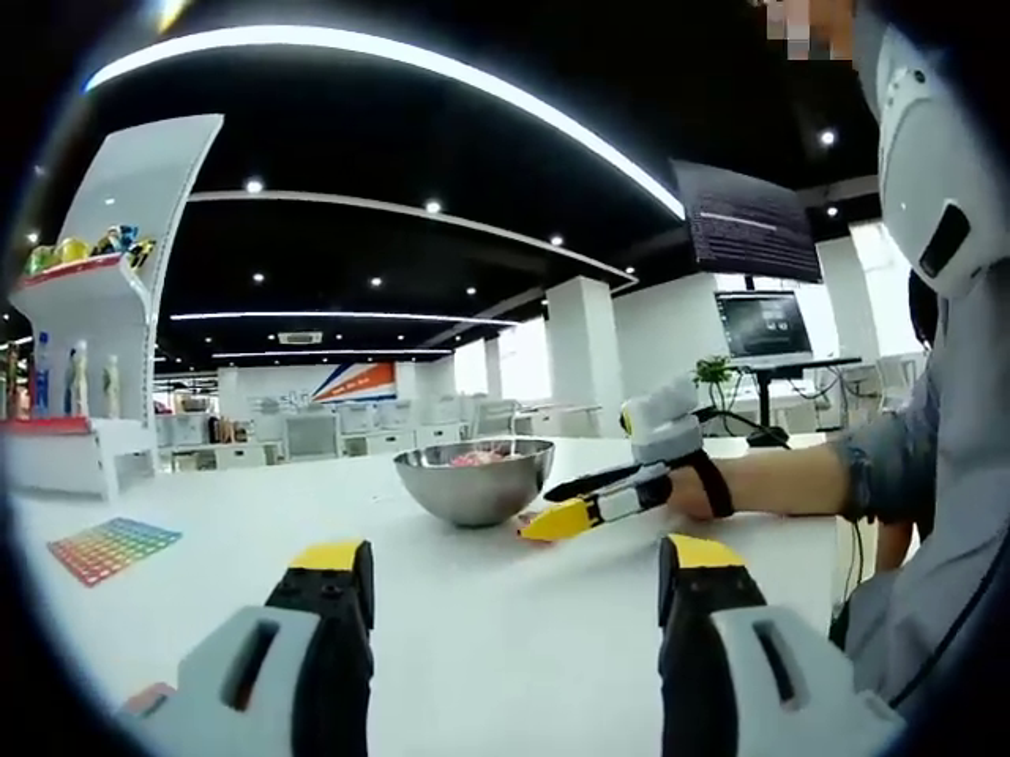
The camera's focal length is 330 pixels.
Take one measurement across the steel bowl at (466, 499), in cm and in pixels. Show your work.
Real span ≈ 15.5 cm
Edges: (411, 493), (550, 472)
Apparent span = √((550 − 411)² + (493 − 472)²) = 141 px
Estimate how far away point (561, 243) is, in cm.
372.6
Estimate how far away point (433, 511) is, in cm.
34.3
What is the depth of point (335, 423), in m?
2.070
